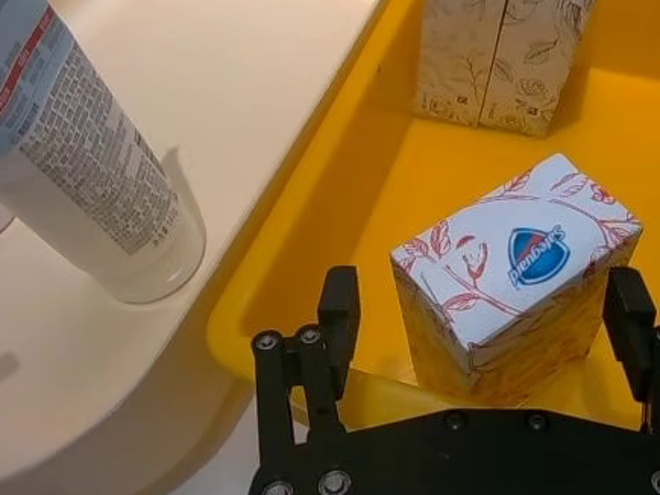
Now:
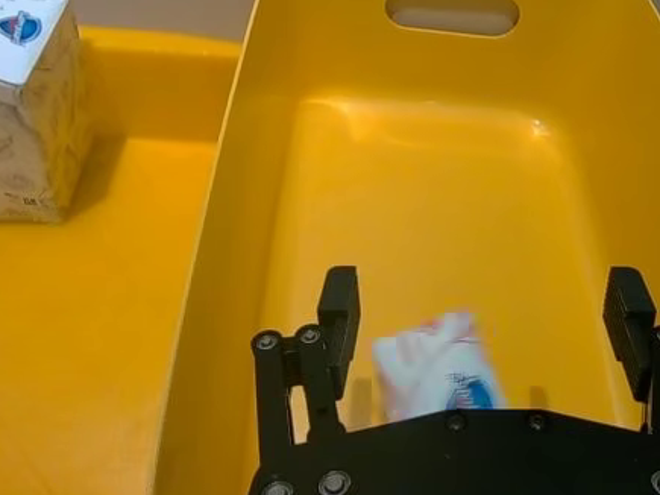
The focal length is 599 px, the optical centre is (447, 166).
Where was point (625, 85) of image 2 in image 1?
out of view
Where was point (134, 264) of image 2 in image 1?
[611, 189]
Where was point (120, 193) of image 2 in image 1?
[591, 119]
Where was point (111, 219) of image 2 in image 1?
[585, 142]
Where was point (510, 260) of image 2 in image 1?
out of view
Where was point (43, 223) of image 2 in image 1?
[526, 136]
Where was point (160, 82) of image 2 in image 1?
[653, 11]
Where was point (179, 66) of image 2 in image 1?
out of view
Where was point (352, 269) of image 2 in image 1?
on the gripper
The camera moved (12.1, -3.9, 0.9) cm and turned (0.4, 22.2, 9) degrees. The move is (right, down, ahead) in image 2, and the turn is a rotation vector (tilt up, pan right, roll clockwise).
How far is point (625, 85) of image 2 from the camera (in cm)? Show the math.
In image 1: out of view, so can't triangulate
Depth ~ 34.1 cm
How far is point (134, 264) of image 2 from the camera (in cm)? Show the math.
In image 1: (611, 189)
Lens distortion: small
With the camera's turn undone = (611, 189) rotated by (-0.4, -22.2, -9) degrees = (377, 185)
Shift in x = 377 - 134 = 243 px
Pixels from centre = 377 - 447 = -70 px
Depth = (focal length * move right - pixels from centre * move ahead) / shift = (599 * 12.1 - (-70) * 0.9) / 243 = (7247.9 - (-63)) / 243 = 7310.9 / 243 = 30.1 cm
